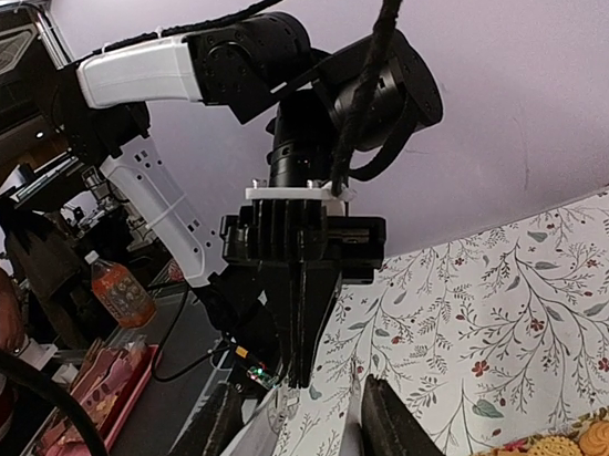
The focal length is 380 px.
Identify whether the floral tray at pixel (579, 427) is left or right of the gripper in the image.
Right.
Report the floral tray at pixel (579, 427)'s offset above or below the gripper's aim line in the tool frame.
Down by 15.8 cm.
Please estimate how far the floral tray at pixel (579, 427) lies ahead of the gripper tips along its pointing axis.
4.5 cm.
